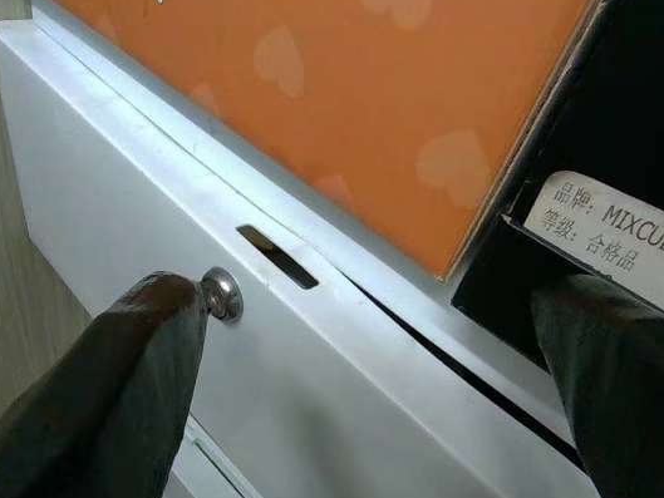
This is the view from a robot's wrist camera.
How far into the scene is point (510, 378), counting from the camera, in m? -> Looks like 0.12 metres.
How much distance separates the camera from point (495, 422), in m? -> 0.12 metres or so.
So how far away from us is point (216, 97) in this picture, in m? -> I'd say 0.16 metres.
Depth to point (358, 129), please. Report lengths in m. -> Approximately 0.13 metres.
